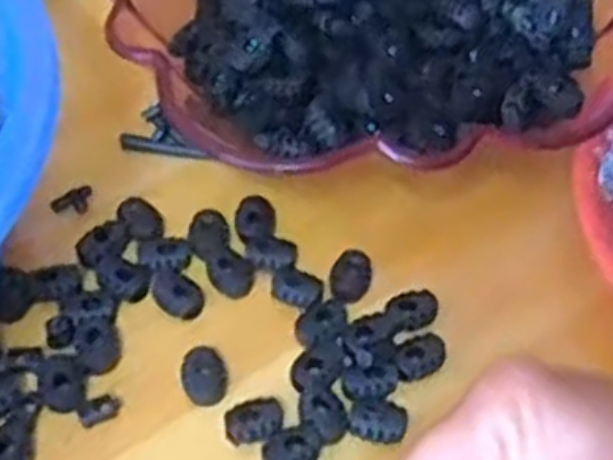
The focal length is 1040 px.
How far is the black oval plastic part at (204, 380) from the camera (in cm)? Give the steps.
Edge pixels: (205, 345), (205, 407)
Actual span ≈ 2.4 cm
Apparent span = 407 - 345 = 62 px
Depth = focal length * actual span / apparent span = 1040 * 2.4 / 62 = 40.3 cm
